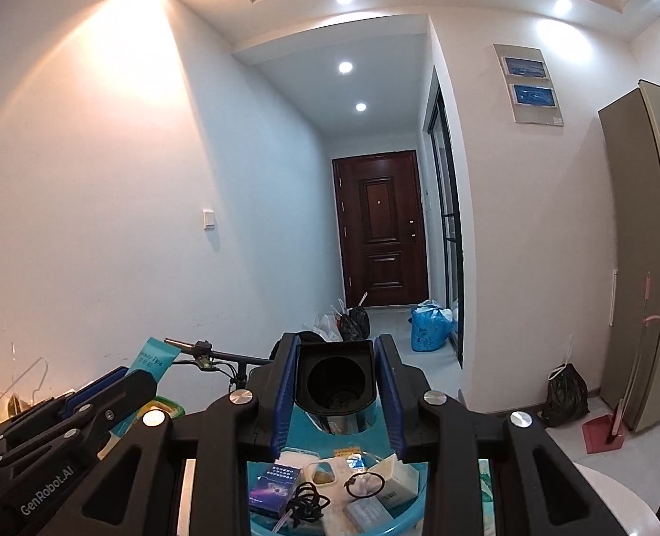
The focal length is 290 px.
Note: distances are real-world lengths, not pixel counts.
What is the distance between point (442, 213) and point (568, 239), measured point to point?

About 168.7 cm.

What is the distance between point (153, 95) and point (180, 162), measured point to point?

About 34.4 cm.

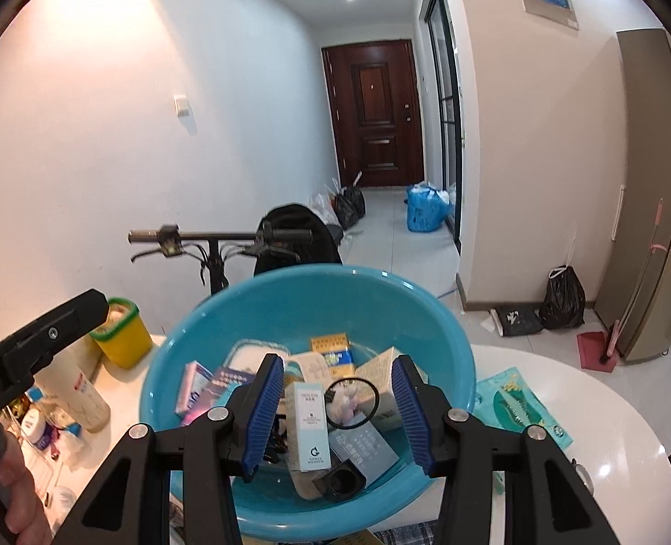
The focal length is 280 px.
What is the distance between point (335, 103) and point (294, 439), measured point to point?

About 398.1 cm.

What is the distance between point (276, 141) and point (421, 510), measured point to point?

About 216.5 cm.

